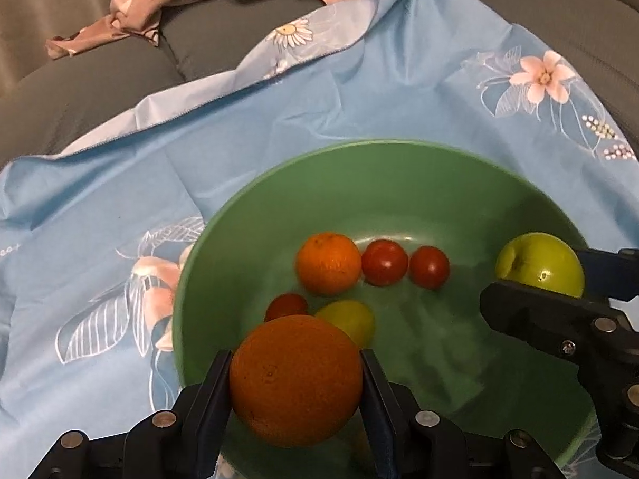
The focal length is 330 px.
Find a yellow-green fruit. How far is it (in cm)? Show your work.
Location: (353, 318)
Edge pixels: (330, 303), (373, 334)
Size in pixels = sqrt((373 - 330)^2 + (334 - 303)^2) = 53 px
Real size ≈ 2.9 cm
Distance from the camera = focal length * real size / size in pixels = 330 * 2.9 / 53 = 18.1 cm
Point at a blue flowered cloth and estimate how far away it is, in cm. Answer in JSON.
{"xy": [37, 287], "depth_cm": 26.7}
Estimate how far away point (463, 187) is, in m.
0.18
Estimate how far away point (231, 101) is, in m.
0.41
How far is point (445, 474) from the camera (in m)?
0.06
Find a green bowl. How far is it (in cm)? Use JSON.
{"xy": [409, 192], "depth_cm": 20.6}
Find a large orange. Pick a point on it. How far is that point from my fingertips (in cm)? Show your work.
Where the fingertips would meet: at (297, 358), depth ≈ 13.1 cm
Large orange: at (295, 375), depth ≈ 9.1 cm
Ahead = object depth - fingertip depth = 9.1 - 13.1 = -4.0 cm
Right of the fingertips ≈ -0.1 cm
Down from the fingertips ≈ -0.5 cm
Distance = sqrt(ahead^2 + right^2 + down^2) = sqrt((-4.0)^2 + (-0.1)^2 + (-0.5)^2) = 4.0 cm
